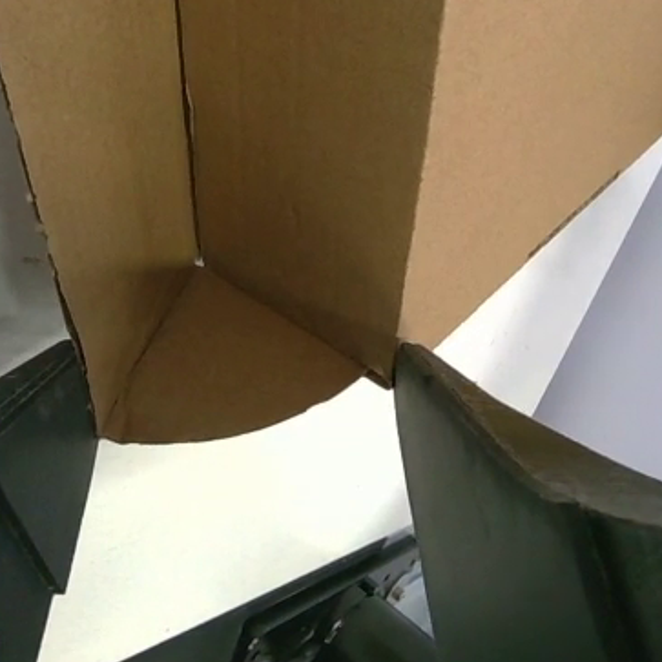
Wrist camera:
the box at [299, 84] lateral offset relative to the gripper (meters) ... right by 0.010
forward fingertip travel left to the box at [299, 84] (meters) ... 0.022
